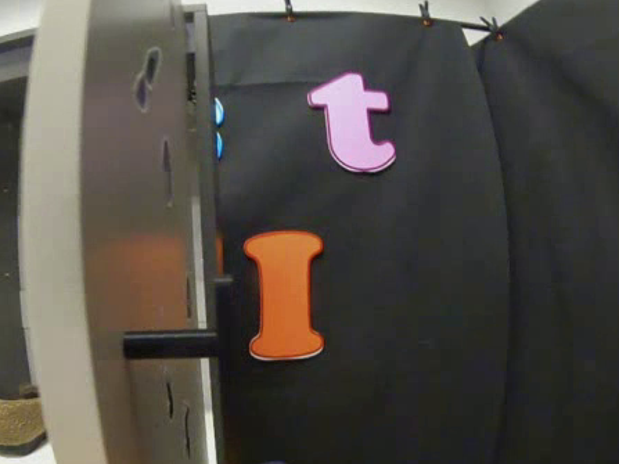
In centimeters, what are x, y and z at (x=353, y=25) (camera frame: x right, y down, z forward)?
(12.9, -58.7, 101.0)

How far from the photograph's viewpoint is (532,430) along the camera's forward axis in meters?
0.82

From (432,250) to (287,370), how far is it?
427 mm

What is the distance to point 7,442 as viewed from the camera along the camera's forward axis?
0.40 metres

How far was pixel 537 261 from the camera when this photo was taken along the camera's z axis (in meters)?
0.89

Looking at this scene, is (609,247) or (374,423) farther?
(374,423)

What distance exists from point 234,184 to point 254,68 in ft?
1.06

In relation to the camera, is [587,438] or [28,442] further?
[587,438]

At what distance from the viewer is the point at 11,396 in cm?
54.3

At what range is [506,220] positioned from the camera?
3.106 feet

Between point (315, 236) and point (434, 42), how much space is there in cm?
65.5

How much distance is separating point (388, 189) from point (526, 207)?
0.32m

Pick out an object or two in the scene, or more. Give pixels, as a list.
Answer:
- door [108,211]

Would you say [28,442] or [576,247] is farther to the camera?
[576,247]

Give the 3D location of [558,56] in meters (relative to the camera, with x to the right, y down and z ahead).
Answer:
(0.588, -0.492, 0.857)

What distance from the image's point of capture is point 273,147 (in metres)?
0.96

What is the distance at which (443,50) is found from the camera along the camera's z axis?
1.02m

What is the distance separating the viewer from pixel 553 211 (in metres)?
0.88
